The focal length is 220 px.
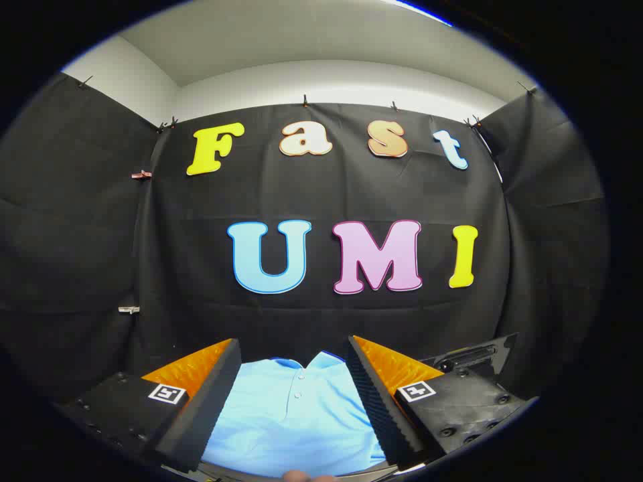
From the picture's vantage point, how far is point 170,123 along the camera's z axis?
33.80 inches

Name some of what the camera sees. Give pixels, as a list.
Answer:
- white ceiling (290, 47)
- wall (61, 220)

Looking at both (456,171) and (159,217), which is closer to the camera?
(159,217)

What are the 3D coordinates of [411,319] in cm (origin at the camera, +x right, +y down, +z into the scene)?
(37.5, 35.7, 78.6)

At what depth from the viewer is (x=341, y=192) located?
85.2 cm

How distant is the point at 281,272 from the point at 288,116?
0.828 m

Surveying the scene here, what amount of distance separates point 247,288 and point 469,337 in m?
1.058

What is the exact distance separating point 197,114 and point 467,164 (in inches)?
58.74

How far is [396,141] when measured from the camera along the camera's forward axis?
90.0 centimetres

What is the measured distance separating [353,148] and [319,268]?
602mm

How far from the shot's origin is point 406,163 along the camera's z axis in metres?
0.886

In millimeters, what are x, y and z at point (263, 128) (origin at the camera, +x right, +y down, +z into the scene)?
(-249, -603, 870)

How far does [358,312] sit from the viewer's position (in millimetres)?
788

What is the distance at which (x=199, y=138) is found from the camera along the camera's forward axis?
2.763 ft

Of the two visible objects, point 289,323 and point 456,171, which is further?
point 456,171

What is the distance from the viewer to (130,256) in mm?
674

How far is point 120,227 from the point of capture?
2.048 ft
